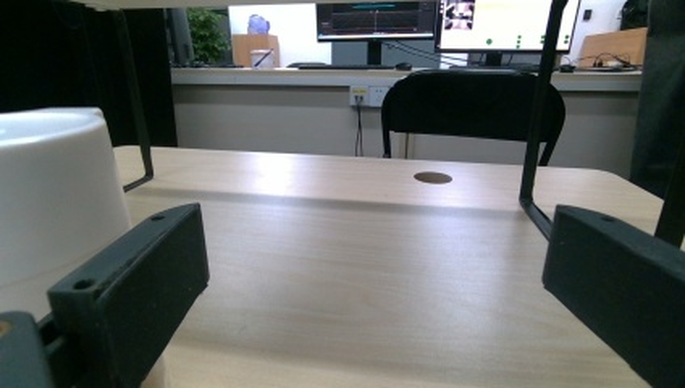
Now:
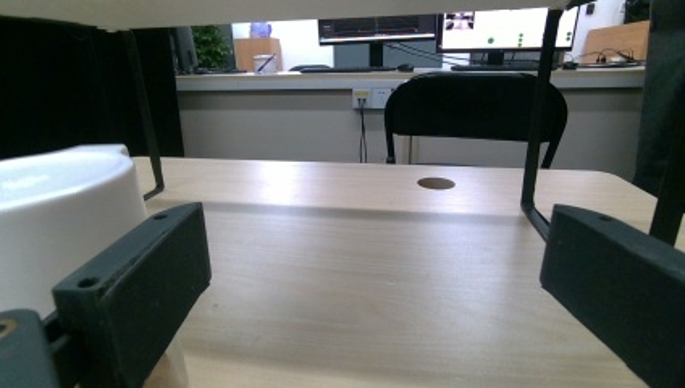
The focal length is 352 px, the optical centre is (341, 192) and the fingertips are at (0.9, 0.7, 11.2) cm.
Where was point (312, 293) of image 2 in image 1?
[303, 283]
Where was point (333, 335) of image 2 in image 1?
[324, 326]
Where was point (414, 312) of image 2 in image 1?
[409, 304]
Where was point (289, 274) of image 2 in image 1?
[280, 263]
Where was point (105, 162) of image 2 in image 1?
[74, 121]
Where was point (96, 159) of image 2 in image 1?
[63, 118]
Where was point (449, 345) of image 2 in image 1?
[446, 337]
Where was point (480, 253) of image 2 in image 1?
[478, 246]
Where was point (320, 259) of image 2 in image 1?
[313, 249]
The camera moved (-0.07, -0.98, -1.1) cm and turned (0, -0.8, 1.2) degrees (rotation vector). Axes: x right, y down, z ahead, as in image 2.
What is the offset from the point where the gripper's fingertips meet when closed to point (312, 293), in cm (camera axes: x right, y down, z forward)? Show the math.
Match in image 1: (303, 283)
Lens distortion: small
Corrected for the turn = (303, 283) rotated by (0, 0.8, -1.2) degrees = (310, 284)
Disparity in y = 284 - 293 = -9 px, too small to triangulate
Estimated depth: about 25.9 cm
Right of the camera = (x - centre x) * depth / focal length = (312 - 341) * 25.9 / 352 = -2.1 cm
Down from the camera = (y - centre y) * depth / focal length = (293 - 192) * 25.9 / 352 = 7.4 cm
Offset = (right, down, depth) - fingertips = (-2.1, 7.4, 25.9) - (0.9, 0.7, 11.2) = (-3.0, 6.7, 14.7) cm
Between the fingers? no
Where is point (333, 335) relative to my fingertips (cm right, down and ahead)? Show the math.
Match in image 1: (324, 326)
Lens distortion: small
Corrected for the turn = (324, 326) rotated by (0, 0.8, -1.2) degrees = (332, 326)
Disparity in y = 326 - 335 = -9 px, too small to triangulate
Estimated depth: about 22.0 cm
Right of the camera = (x - centre x) * depth / focal length = (333 - 341) * 22.0 / 352 = -0.5 cm
Down from the camera = (y - centre y) * depth / focal length = (335 - 192) * 22.0 / 352 = 8.9 cm
Offset = (right, down, depth) - fingertips = (-0.5, 8.9, 22.0) - (0.9, 0.7, 11.2) = (-1.4, 8.2, 10.8) cm
Between the fingers? no
